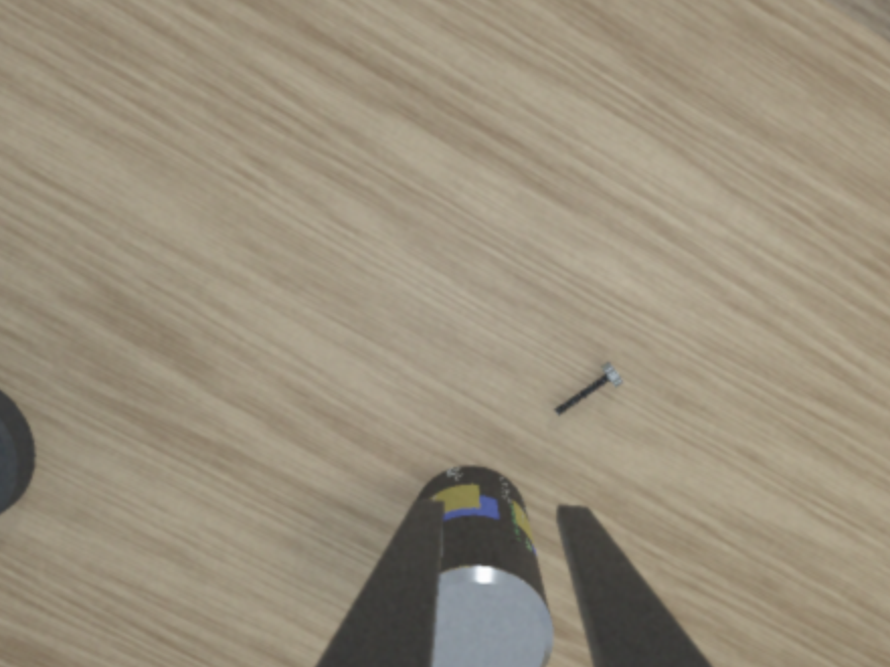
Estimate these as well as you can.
For the fingers to line up with the bolt at pixel (591, 389), the hand should shift 5.9 centimeters right.
Counting only the direction the gripper points, the can at pixel (486, 593) is ahead of the jaw tips by 10.8 centimeters.
Counting only the direction the gripper points, the bolt at pixel (591, 389) is ahead of the jaw tips by 22.2 centimeters.
Measured sideways from the fingers, the position of the spot at (593, 374) is 6.2 centimeters right.
To line up on the can at pixel (486, 593), the camera view shows the gripper should go down.
For alignment with the spot at (395, 193), the direction of travel is left.
